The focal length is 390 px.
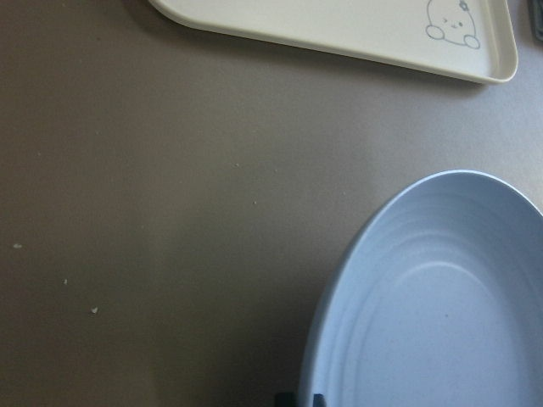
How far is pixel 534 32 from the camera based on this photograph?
1.223 feet

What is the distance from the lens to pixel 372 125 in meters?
0.265

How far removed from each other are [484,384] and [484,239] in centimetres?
7.9

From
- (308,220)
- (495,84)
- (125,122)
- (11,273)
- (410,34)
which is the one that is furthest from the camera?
(495,84)

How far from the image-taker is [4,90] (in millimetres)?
176

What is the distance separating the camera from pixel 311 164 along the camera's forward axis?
0.238 metres

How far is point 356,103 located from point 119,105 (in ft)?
0.490

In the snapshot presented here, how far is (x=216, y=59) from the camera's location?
0.734ft

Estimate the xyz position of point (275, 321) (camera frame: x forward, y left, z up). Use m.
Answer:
(0.210, -0.002, -0.062)

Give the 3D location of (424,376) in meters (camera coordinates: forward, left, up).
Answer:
(0.199, -0.077, -0.086)

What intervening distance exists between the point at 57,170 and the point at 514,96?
35.5cm

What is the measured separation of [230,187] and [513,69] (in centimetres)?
27.8

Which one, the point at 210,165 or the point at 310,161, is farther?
the point at 310,161

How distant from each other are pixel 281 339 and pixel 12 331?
12.3 centimetres

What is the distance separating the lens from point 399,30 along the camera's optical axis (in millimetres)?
292

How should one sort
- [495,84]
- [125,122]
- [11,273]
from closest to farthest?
[11,273]
[125,122]
[495,84]

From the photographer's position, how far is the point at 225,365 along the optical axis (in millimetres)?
195

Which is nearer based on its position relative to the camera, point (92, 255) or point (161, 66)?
point (92, 255)

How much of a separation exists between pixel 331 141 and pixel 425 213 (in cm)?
7.7

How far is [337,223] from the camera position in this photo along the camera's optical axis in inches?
9.37

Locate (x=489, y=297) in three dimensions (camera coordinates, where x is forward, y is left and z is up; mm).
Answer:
(226, -125, -52)

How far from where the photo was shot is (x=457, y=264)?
0.219 m

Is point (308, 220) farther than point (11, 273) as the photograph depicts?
Yes
